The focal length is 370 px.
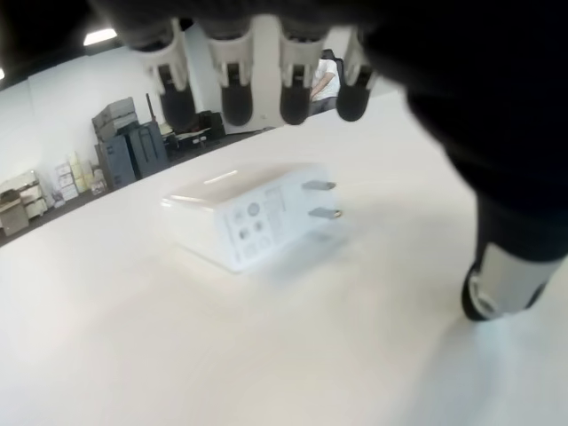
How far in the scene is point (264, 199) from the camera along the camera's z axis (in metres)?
0.147

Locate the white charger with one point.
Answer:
(253, 217)
